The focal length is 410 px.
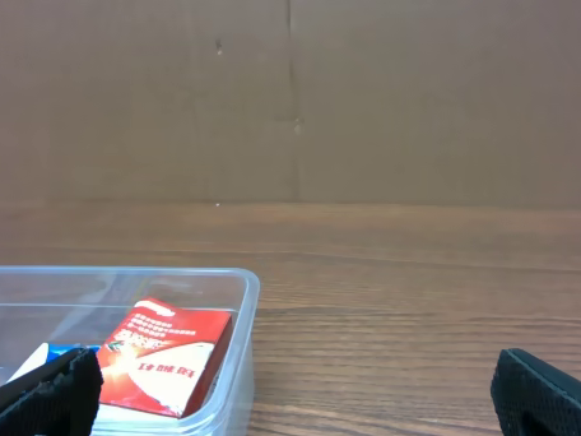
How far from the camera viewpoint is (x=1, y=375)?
34.8cm

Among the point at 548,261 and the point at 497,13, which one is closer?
the point at 548,261

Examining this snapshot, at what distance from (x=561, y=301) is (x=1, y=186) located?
84.8 cm

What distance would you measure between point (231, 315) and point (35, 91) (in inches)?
21.92

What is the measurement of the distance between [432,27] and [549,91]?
0.566ft

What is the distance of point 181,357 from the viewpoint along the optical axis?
9.96 inches

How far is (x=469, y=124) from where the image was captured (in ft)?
1.836

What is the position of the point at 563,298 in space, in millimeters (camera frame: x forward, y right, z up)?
(401, 267, -79)

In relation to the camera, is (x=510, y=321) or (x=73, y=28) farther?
(x=73, y=28)

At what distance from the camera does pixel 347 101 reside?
1.874 feet

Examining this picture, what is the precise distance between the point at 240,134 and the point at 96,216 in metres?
0.260

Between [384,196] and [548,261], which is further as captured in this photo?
[384,196]

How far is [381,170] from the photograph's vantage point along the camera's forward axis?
60.6cm

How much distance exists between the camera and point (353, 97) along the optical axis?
1.865 feet

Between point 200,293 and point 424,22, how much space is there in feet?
1.434

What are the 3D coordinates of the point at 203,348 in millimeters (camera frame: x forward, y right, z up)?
(261, -55, -83)

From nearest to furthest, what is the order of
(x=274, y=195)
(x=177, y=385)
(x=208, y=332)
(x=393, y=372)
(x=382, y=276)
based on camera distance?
(x=177, y=385)
(x=208, y=332)
(x=393, y=372)
(x=382, y=276)
(x=274, y=195)

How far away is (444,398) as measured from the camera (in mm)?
305

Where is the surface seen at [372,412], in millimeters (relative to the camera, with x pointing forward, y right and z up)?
(298, 60, -141)

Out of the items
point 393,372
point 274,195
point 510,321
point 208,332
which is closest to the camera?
point 208,332

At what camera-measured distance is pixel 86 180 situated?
0.691 metres

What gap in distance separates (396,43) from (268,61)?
0.561 ft

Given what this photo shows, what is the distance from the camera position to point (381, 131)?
1.910 ft
